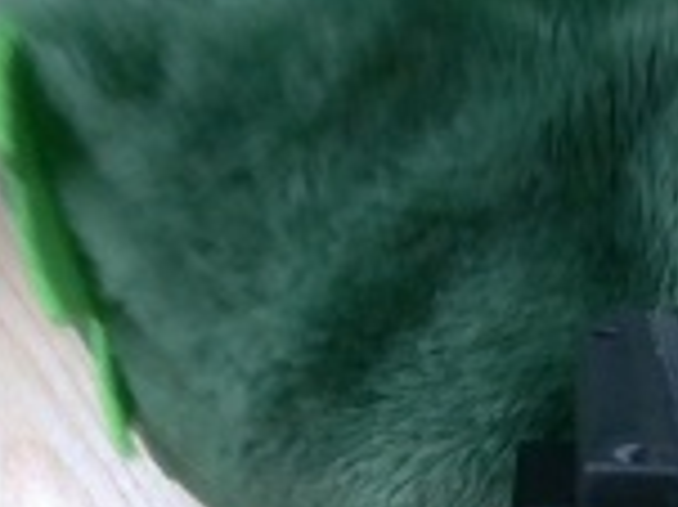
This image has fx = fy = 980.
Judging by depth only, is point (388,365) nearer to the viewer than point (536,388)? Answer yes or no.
No

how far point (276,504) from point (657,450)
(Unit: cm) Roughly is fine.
6 centimetres

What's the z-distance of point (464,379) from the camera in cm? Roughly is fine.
10 centimetres

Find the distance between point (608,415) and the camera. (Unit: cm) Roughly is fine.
8 centimetres

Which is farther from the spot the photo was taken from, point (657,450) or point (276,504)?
Point (276,504)

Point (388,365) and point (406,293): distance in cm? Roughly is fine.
1 centimetre

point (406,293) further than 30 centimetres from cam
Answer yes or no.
No

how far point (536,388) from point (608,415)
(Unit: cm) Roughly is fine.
2 centimetres

